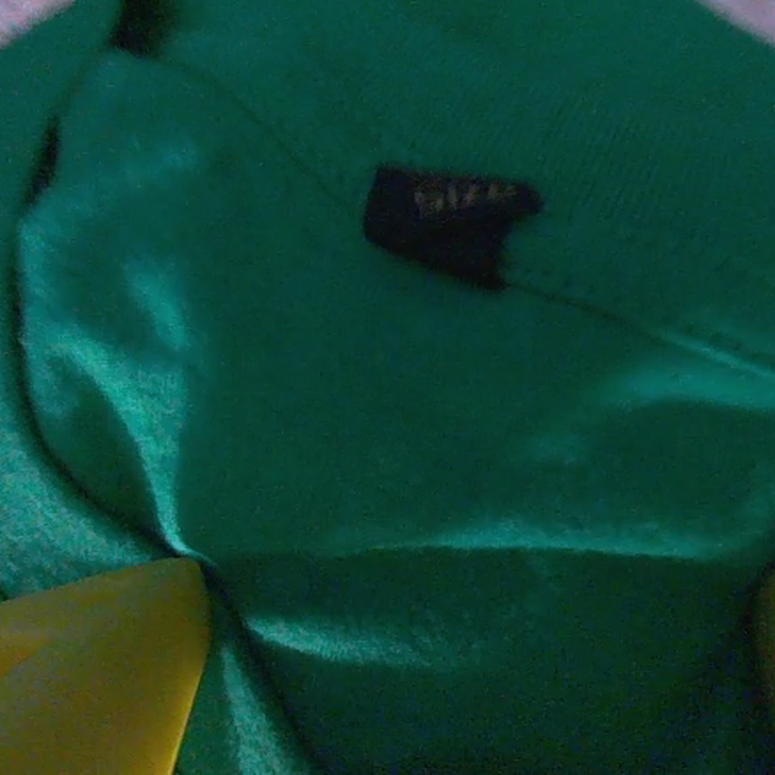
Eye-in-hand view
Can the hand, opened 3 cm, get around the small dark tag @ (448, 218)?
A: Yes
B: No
A
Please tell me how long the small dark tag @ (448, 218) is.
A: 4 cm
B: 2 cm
B
